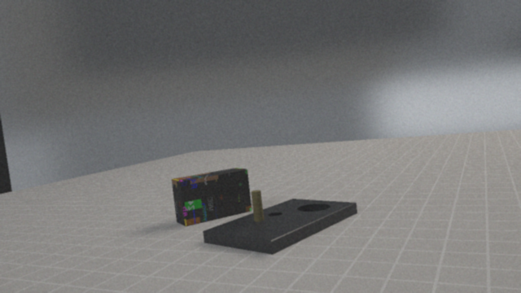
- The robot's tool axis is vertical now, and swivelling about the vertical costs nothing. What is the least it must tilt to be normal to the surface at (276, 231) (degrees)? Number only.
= 0
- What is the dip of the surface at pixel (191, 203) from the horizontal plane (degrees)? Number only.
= 90
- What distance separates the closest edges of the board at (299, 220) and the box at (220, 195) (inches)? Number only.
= 1.2
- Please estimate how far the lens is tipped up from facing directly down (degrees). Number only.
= 86
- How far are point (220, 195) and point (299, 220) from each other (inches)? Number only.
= 3.7
